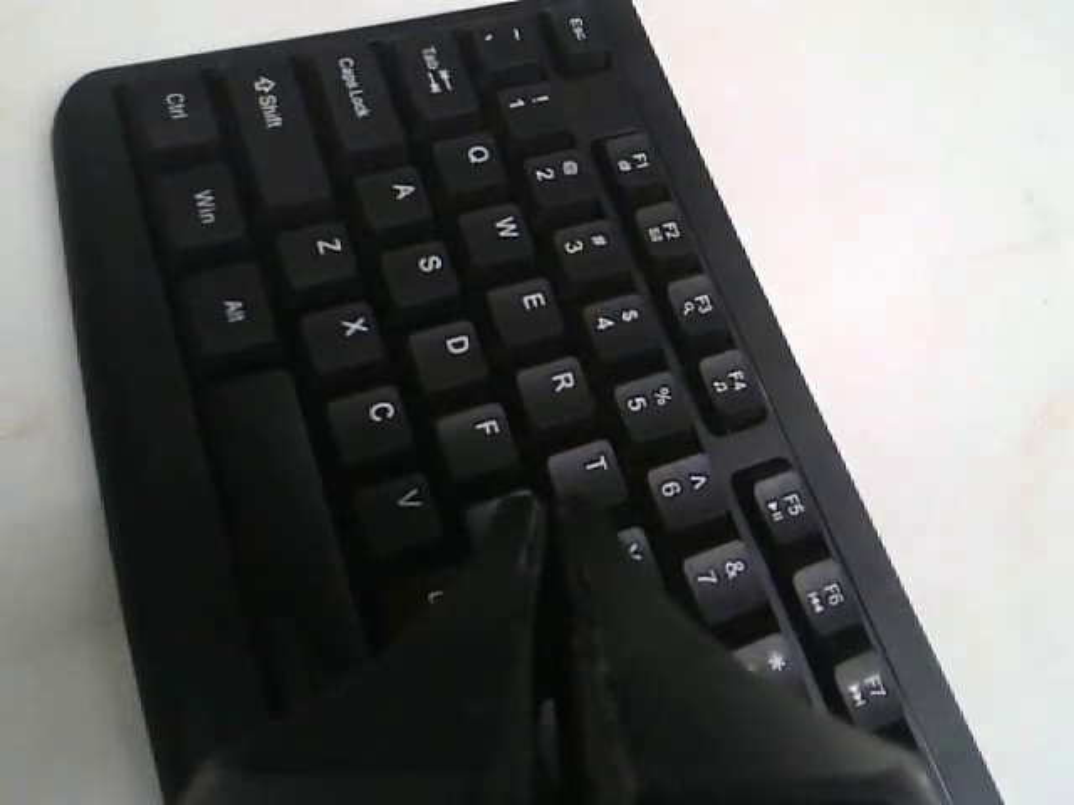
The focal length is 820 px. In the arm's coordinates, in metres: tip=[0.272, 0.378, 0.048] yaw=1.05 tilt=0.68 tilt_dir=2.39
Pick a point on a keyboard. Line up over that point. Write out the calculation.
Keyboard: at (411, 272)
Spot straight below the gripper: (498, 607)
Error right in the picture ≈ -0.021 m
Error up in the picture ≈ 0.069 m
Picture right, in the arm's axes = (cos(yaw), sin(yaw)) = (cos(1.05), sin(1.05)) = (0.498, 0.867)
Picture up, in the arm's axes = (-sin(yaw), cos(yaw)) = (-0.867, 0.498)
Move = error right × picture right + error up × picture up = -0.021 × (0.498, 0.867) + 0.069 × (-0.867, 0.498) = (-0.070, 0.016) m
New position = tip + move = (0.272, 0.378) + (-0.070, 0.016) = (0.202, 0.394) m
Length of the move = √((-0.070)² + 0.016²) = 0.072 m
Lined up before moving (within 0.02 m)? 0.072 ≥ 0.02, so no
